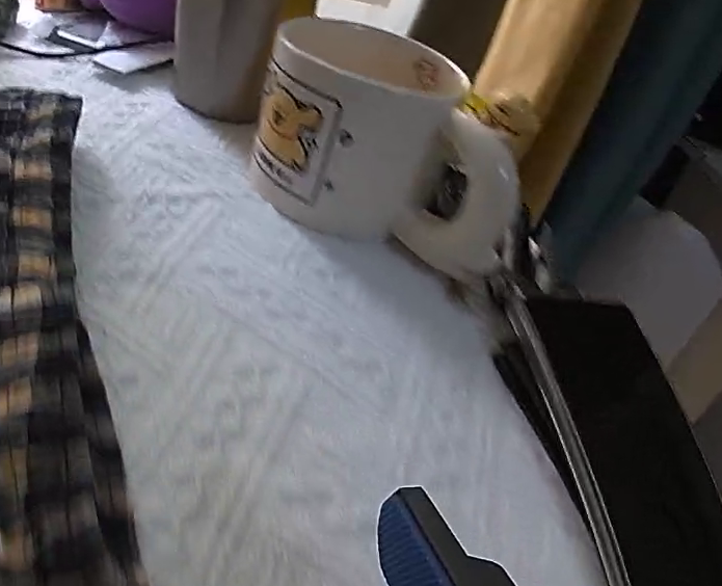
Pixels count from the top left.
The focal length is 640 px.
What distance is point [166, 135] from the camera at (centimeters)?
34.1

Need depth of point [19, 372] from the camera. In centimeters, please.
17.0

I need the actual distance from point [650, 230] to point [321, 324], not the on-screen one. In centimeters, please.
69.6

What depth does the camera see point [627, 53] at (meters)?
0.621

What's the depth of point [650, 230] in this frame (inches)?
31.8

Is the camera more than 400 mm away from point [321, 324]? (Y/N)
N

